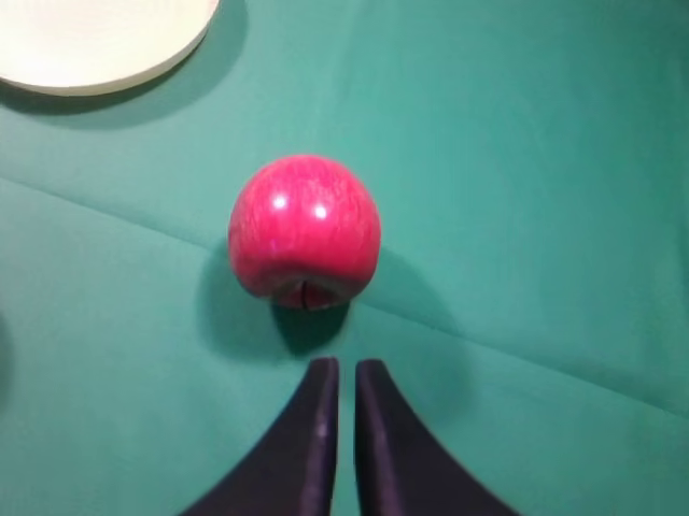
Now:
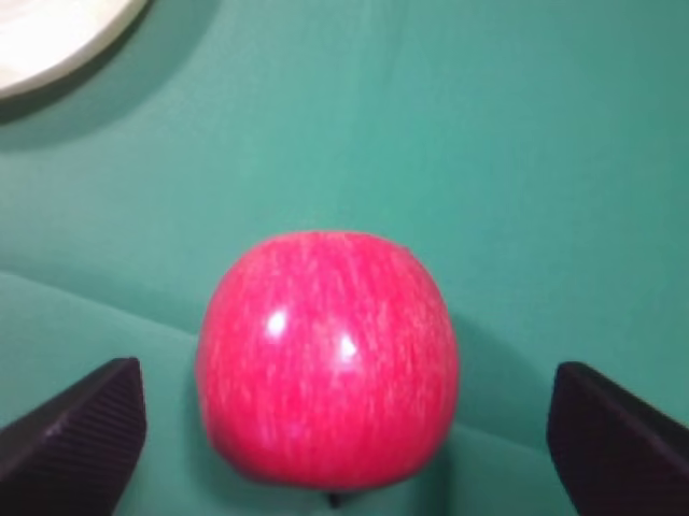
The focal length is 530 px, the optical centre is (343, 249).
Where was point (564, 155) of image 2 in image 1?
[443, 164]
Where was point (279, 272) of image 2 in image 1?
[288, 164]
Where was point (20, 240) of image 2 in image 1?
[92, 185]
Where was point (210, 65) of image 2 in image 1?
[231, 97]
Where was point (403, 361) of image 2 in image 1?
[353, 204]
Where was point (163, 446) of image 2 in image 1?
[181, 316]
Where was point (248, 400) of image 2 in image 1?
[271, 214]
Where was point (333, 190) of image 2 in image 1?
hidden
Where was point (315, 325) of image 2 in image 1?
[309, 181]
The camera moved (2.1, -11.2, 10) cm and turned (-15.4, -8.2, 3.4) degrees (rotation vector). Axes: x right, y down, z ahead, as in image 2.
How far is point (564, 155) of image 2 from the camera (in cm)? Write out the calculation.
Match in image 1: (443, 164)
Lens distortion: small
Corrected for the turn = (443, 164) rotated by (15.4, 8.2, -3.4) degrees = (527, -9)
Disparity in y = -9 − 155 = -164 px
Pixels from centre = -9 − 249 = -258 px
Depth = (focal length × move down − pixels from centre × move ahead) ÷ disparity = (530 × (-11.2) − (-258) × 10) ÷ (-164) = (-5936 − (-2580)) ÷ (-164) = -3356 ÷ (-164) = 20.5 cm
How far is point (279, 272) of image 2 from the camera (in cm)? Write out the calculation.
Match in image 1: (288, 164)
Lens distortion: small
Corrected for the turn = (288, 164) rotated by (15.4, 8.2, -3.4) degrees = (353, 10)
Disparity in y = 10 − 272 = -262 px
Pixels from centre = 10 − 249 = -239 px
Depth = (focal length × move down − pixels from centre × move ahead) ÷ disparity = (530 × (-11.2) − (-239) × 10) ÷ (-262) = (-5936 − (-2390)) ÷ (-262) = -3546 ÷ (-262) = 13.5 cm
